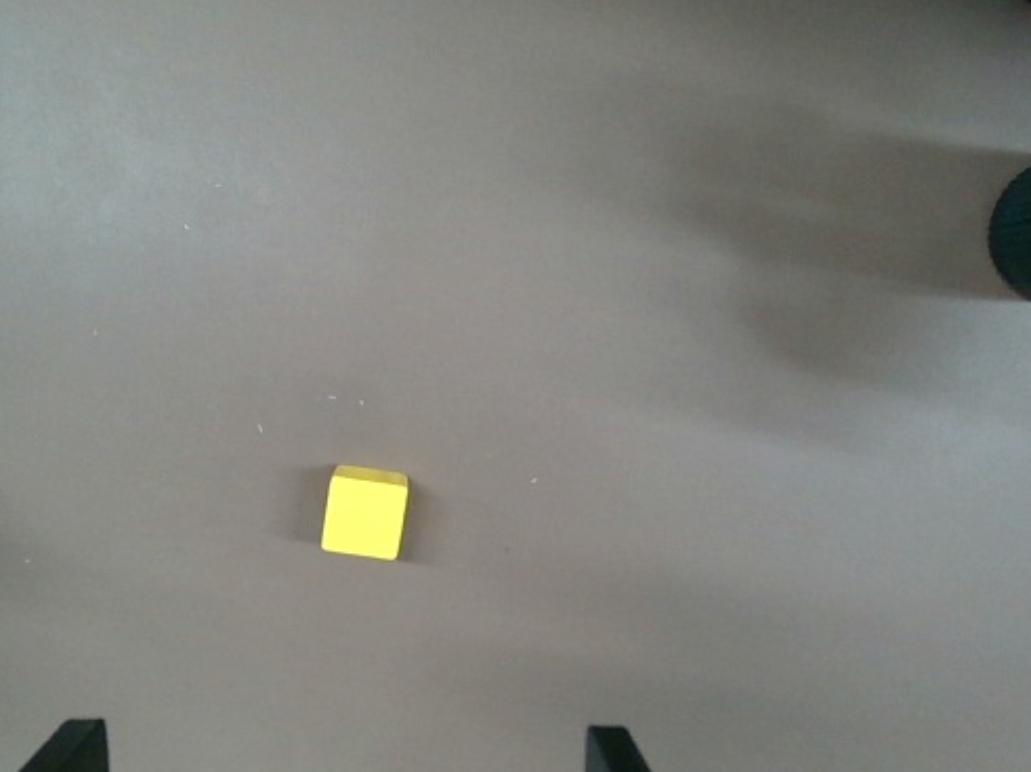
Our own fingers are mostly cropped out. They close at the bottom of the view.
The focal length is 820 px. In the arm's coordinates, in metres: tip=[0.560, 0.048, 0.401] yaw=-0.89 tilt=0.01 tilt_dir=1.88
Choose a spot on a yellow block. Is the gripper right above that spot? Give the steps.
Yellow block: pixel (368, 498)
Spot straight below the gripper: (392, 478)
Error right in the picture ≈ -0.015 m
Error up in the picture ≈ -0.011 m
Picture right, in the arm's axes = (cos(yaw), sin(yaw)) = (cos(-0.89), sin(-0.89)) = (0.629, -0.777)
Picture up, in the arm's axes = (-sin(yaw), cos(yaw)) = (0.777, 0.629)
Move = error right × picture right + error up × picture up = -0.015 × (0.629, -0.777) + (-0.011) × (0.777, 0.629) = (-0.018, 0.005) m
Goal = tip + move = (0.560, 0.048) + (-0.018, 0.005) = (0.542, 0.053) m
Distance to move = √((-0.018)² + 0.005²) = 0.019 m
Lined up (within 0.02 m)? 0.019 < 0.02, so yes
